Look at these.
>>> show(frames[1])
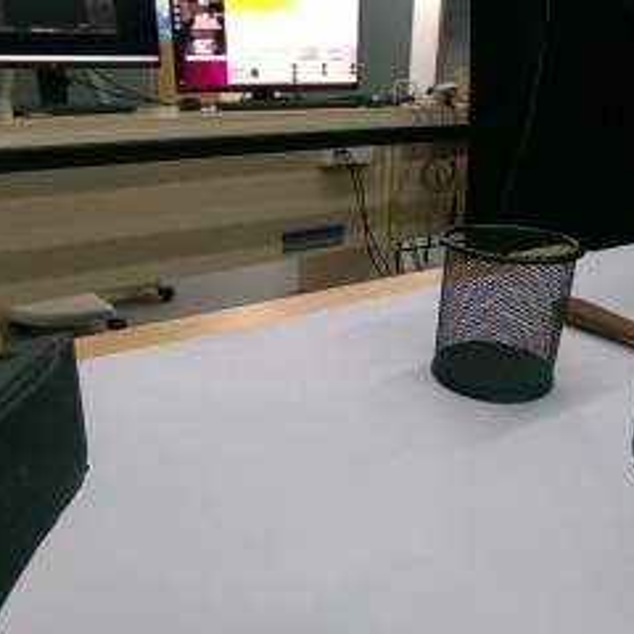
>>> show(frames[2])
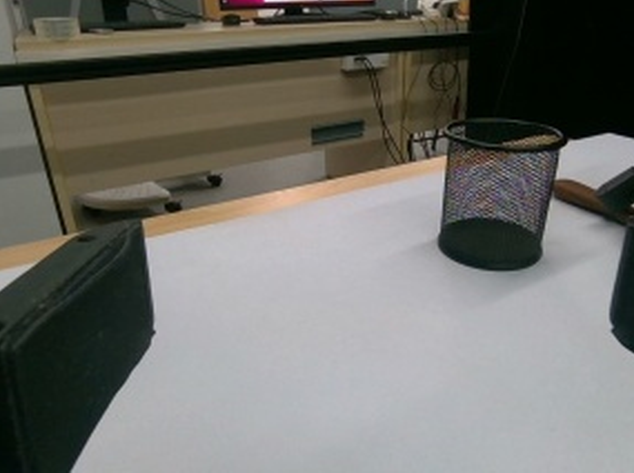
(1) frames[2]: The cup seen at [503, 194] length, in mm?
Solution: ~125 mm
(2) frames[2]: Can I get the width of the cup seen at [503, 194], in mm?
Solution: ~74 mm
